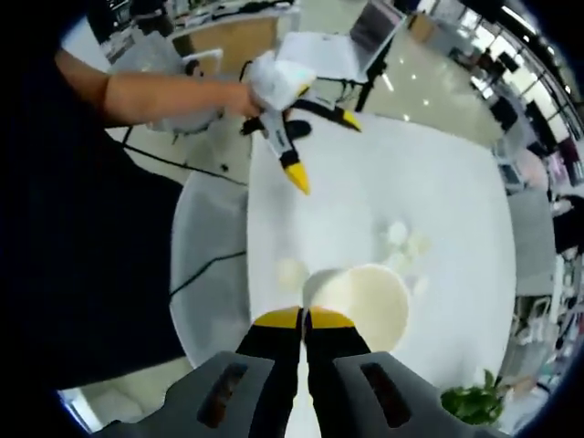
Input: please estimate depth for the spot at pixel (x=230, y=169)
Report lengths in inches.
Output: 52.8 inches.
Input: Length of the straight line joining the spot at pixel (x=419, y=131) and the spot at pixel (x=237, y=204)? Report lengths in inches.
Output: 26.8 inches.
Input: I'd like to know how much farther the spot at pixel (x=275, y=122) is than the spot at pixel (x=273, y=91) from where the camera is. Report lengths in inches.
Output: 1.9 inches.
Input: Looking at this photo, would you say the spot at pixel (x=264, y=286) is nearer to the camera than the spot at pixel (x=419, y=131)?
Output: Yes.
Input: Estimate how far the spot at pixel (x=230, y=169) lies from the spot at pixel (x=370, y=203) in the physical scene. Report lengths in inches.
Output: 45.7 inches.
